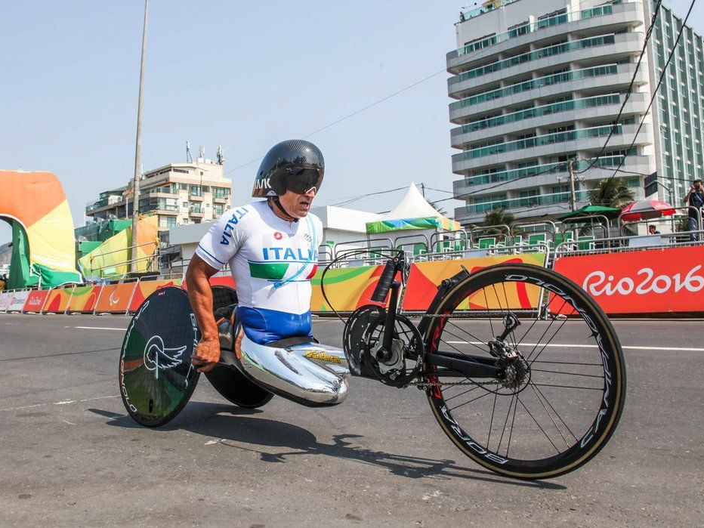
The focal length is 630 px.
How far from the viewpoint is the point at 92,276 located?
32.4m

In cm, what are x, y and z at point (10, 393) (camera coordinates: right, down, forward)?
(-309, 118, 572)

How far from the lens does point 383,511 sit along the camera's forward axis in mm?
2579

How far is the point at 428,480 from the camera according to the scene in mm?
2942

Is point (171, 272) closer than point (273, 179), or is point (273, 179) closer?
point (273, 179)

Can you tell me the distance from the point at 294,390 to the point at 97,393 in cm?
296

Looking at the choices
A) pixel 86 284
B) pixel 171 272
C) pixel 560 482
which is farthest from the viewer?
pixel 86 284

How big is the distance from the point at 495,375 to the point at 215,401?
9.13 ft

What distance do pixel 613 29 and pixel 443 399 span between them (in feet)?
281

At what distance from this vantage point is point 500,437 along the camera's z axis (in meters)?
3.48

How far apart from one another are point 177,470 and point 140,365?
46.7 inches

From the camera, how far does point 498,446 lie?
10.7 feet

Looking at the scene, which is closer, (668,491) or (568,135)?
(668,491)

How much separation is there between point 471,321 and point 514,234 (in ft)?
59.7

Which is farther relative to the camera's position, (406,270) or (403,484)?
(406,270)

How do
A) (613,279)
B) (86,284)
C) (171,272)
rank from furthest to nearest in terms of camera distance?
1. (86,284)
2. (171,272)
3. (613,279)

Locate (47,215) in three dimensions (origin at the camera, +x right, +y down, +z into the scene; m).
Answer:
(-14.18, -2.25, 29.41)

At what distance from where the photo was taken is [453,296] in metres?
3.16

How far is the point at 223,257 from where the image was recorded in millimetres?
3575

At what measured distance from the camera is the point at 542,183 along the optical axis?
77.7 metres

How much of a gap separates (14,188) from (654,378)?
29.2 meters

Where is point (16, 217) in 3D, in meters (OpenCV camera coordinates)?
(-15.11, -2.10, 28.38)

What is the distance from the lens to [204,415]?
15.0 feet
